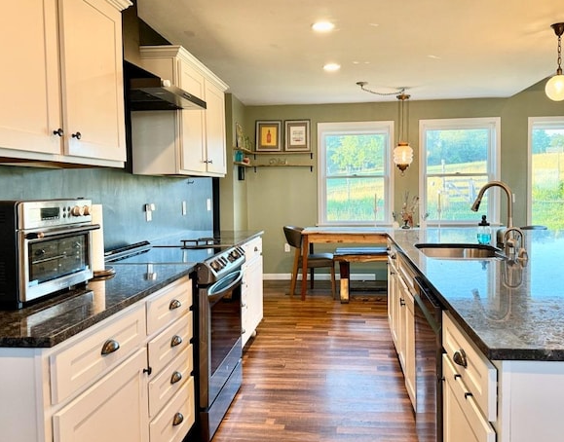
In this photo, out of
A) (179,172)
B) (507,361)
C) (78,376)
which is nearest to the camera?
(507,361)

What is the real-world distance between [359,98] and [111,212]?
13.9ft

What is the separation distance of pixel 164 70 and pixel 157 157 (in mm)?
545

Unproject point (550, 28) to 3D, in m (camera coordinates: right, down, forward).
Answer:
(1.97, -1.41, 3.53)

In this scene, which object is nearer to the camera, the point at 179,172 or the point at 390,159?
the point at 179,172

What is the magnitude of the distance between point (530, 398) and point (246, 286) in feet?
8.64

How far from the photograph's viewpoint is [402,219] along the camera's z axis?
6316 millimetres

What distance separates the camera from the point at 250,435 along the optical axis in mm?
2438

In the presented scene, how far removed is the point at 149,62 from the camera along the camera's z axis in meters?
3.02

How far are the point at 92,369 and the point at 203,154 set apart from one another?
7.72ft

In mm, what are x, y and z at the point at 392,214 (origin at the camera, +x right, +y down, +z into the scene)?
(1484, -86, 6487)

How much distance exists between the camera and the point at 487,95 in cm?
613

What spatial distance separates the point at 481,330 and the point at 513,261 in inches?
51.4

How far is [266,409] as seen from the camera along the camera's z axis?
2728 mm

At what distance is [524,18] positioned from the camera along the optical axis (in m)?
3.32

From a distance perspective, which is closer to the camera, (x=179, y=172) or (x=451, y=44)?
(x=179, y=172)

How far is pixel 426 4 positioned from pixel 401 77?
2.04m

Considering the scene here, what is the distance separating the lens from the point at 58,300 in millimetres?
1567

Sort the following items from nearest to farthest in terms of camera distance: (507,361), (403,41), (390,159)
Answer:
(507,361)
(403,41)
(390,159)

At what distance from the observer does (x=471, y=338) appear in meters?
1.22

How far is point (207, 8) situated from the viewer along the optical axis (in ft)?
10.0

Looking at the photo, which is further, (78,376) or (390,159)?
(390,159)

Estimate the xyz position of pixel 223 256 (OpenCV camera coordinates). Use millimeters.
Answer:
(-326, 198, 2673)
